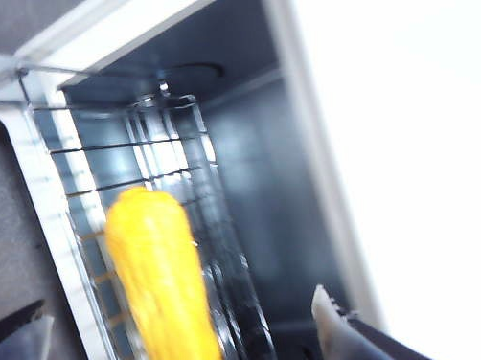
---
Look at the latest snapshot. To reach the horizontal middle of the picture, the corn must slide right.
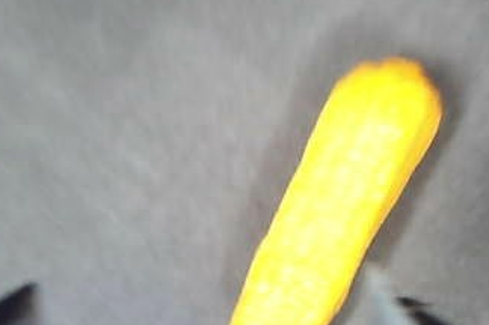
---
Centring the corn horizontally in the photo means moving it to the left.
